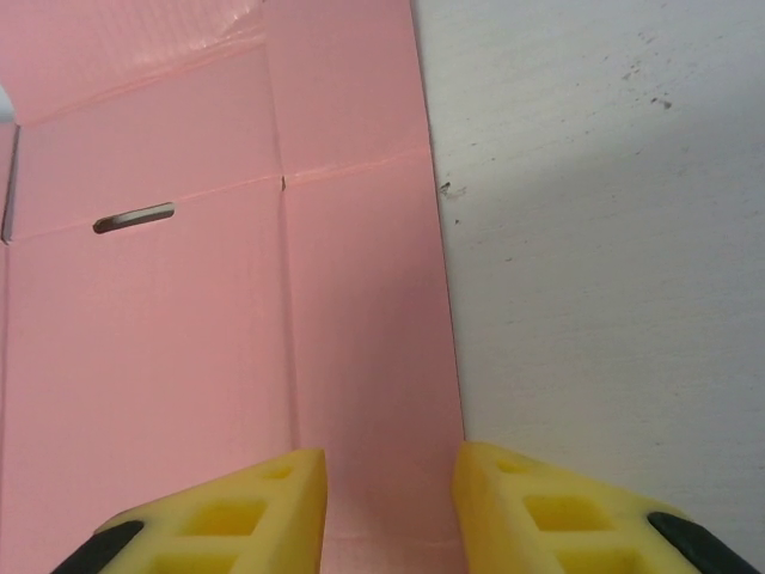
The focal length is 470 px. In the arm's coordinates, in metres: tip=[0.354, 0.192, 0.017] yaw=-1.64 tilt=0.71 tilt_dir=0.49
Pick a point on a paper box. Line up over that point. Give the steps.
Paper box: pixel (256, 323)
Where the gripper would land: (389, 464)
Gap right in the picture ~ -0.030 m
Gap up in the picture ~ 0.028 m
Picture right, in the arm's axes = (cos(yaw), sin(yaw)) = (cos(-1.64), sin(-1.64)) = (-0.069, -0.998)
Picture up, in the arm's axes = (-sin(yaw), cos(yaw)) = (0.998, -0.069)
Move = gap right * picture right + gap up * picture up = -0.030 * (-0.069, -0.998) + 0.028 * (0.998, -0.069) = (0.030, 0.028) m
Goal = tip + move = (0.354, 0.192) + (0.030, 0.028) = (0.384, 0.220) m
Distance to move = sqrt(0.030**2 + 0.028**2) = 0.041 m
Lined up before the move (within 0.02 m)? 0.041 >= 0.02, so no
